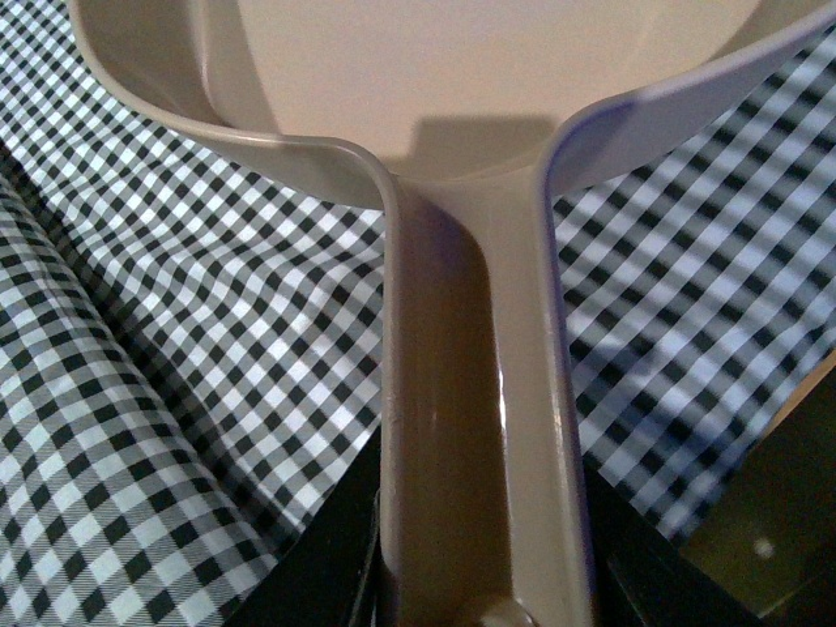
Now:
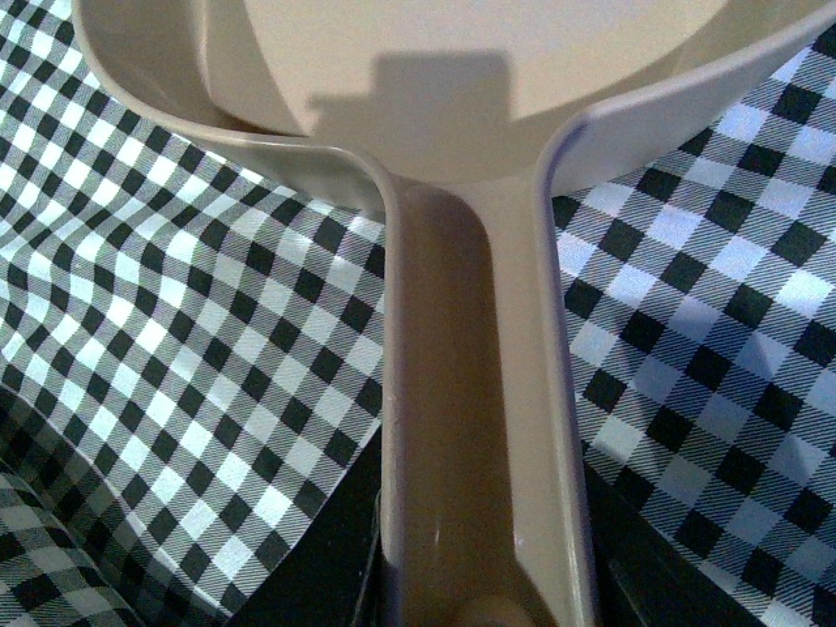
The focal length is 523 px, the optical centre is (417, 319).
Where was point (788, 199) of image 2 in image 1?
[640, 320]
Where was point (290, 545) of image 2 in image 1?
[323, 468]
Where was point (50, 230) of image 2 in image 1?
[206, 250]
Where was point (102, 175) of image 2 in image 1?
[246, 222]
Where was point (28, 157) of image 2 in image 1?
[198, 200]
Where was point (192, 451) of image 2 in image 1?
[272, 403]
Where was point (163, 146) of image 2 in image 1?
[290, 213]
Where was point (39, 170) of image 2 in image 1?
[204, 210]
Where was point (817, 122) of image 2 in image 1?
[664, 282]
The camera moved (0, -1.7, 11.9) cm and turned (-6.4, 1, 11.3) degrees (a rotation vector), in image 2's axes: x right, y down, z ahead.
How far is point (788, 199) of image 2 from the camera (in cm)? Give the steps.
In image 1: (640, 320)
Lens distortion: small
Corrected for the turn = (640, 320) rotated by (6.4, -1, -11.3) degrees = (622, 219)
Disparity in x = 622 - 788 = -166 px
Pixels from centre = 622 - 417 = 205 px
Depth = (focal length * move right - pixels from centre * move ahead) / disparity = (523 * 0 - 205 * 11.9) / (-166) = (0 - 2439.5) / (-166) = -2439.5 / (-166) = 14.7 cm
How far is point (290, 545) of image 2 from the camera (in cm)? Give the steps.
In image 1: (323, 468)
Lens distortion: small
Corrected for the turn = (323, 468) rotated by (6.4, -1, -11.3) degrees = (341, 423)
Disparity in y = 423 - 545 = -122 px
Pixels from centre = 423 - 319 = 104 px
Depth = (focal length * move down - pixels from centre * move ahead) / disparity = (523 * (-1.7) - 104 * 11.9) / (-122) = (-889.1 - 1237.6) / (-122) = -2126.7 / (-122) = 17.4 cm
